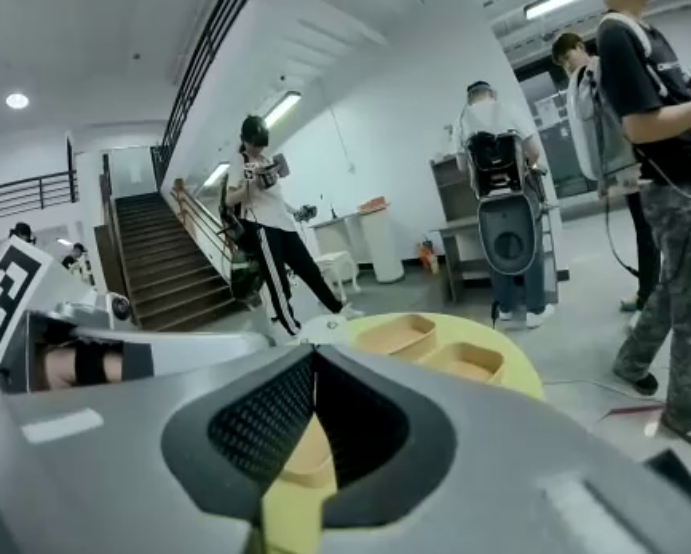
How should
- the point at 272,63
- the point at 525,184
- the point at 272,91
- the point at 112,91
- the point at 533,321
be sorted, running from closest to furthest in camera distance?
the point at 525,184, the point at 533,321, the point at 272,63, the point at 272,91, the point at 112,91

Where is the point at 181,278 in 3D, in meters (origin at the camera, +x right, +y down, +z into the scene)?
(-2.050, 0.096, 2.641)

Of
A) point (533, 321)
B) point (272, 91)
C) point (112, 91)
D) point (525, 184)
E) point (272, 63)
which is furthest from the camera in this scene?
point (112, 91)

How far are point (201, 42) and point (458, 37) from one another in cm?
305.7

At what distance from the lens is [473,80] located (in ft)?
4.965

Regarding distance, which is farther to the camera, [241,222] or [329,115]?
[329,115]

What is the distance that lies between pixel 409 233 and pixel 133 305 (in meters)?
3.077

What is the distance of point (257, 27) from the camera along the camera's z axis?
3.705 feet

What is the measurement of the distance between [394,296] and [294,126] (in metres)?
2.614

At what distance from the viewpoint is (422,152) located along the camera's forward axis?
2064 mm

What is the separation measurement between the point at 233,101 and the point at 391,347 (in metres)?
2.846

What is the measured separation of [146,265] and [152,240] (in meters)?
0.696

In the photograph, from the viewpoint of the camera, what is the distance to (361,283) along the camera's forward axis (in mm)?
2579

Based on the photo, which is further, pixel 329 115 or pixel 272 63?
pixel 329 115

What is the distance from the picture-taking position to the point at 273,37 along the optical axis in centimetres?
128.8

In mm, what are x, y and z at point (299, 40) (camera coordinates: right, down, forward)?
(-397, -2254, 1584)

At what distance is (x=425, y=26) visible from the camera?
4.776 ft

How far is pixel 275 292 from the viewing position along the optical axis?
1354 mm

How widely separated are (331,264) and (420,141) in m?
1.454

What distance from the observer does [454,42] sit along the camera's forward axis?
1.420 metres

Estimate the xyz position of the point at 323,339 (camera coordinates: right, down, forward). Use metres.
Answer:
(-0.051, 0.147, 0.569)

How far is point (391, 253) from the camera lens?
7.489 feet

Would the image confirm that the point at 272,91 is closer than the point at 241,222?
No
